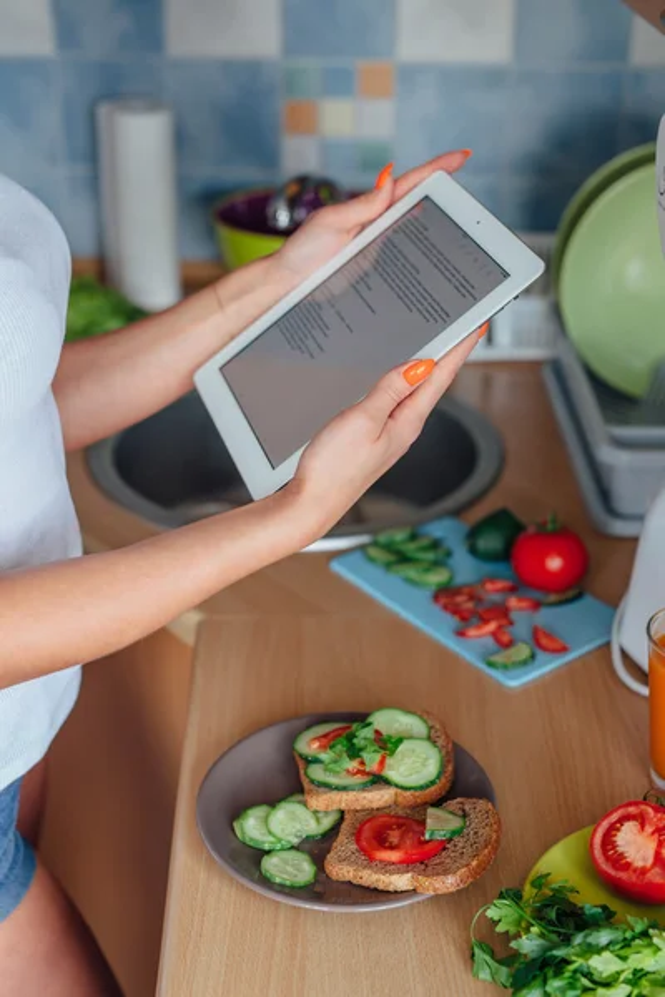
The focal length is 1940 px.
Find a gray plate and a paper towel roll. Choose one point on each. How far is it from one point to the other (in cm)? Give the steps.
Gray plate: at (280, 780), depth ≈ 140.2 cm
Paper towel roll: at (138, 200), depth ≈ 220.1 cm
Gap across the image ≈ 57.3 cm
Depth gap = 220.1 - 140.2 = 79.9 cm
Straight-line distance = sqrt(gap across the image^2 + depth gap^2) = sqrt(57.3^2 + 79.9^2) = 98.3 cm
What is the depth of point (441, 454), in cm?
207.2
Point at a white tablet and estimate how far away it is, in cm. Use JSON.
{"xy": [361, 326], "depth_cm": 146.8}
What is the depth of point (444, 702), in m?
1.496
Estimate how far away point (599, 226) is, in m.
1.919
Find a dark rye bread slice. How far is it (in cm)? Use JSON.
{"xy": [429, 873], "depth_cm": 129.3}
